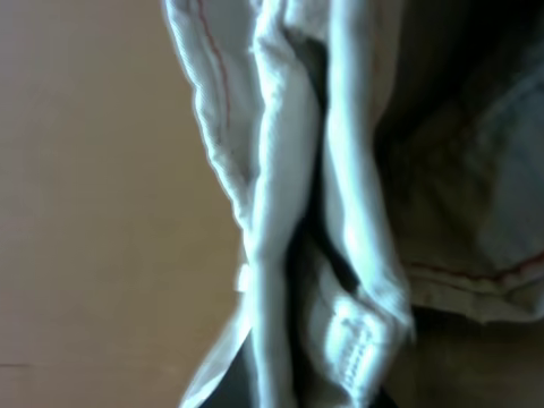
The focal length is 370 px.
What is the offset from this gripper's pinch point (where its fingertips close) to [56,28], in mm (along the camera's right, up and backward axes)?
(-135, 139, -132)

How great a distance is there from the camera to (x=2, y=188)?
0.913ft

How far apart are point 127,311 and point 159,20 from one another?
273 millimetres

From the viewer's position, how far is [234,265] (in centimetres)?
36.8

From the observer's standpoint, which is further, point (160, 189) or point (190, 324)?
point (190, 324)

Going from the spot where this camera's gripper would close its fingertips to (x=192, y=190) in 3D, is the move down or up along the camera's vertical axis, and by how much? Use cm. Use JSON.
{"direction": "up", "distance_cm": 4.5}

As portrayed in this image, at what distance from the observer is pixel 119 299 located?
36.5 cm

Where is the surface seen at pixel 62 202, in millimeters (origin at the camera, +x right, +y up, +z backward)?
(-160, 1, -293)

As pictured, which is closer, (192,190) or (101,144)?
(101,144)

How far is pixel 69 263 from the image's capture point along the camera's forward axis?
0.329 metres

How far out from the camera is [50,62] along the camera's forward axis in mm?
236

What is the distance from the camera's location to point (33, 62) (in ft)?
0.769

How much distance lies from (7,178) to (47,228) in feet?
0.161

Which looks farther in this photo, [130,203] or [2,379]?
[2,379]

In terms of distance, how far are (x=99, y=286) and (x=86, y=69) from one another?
0.198 meters

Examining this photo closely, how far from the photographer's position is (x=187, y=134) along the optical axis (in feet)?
0.919

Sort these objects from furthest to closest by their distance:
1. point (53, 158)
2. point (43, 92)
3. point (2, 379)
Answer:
point (2, 379) → point (53, 158) → point (43, 92)

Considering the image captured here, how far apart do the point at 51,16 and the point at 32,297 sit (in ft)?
0.797

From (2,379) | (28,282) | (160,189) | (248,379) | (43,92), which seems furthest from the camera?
(2,379)

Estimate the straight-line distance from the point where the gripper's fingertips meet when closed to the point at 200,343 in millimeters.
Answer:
369

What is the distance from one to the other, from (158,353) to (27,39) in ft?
1.088

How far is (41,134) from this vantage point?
261mm

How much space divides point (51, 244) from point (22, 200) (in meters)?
0.046

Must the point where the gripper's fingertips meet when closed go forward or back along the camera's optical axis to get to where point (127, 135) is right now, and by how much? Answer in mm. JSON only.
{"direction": "forward", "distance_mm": 177}

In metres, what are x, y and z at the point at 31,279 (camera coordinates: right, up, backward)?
(-0.207, -0.065, -0.331)

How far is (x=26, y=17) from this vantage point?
8.68 inches

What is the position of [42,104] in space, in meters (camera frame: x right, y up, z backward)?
(-0.149, 0.065, -0.250)
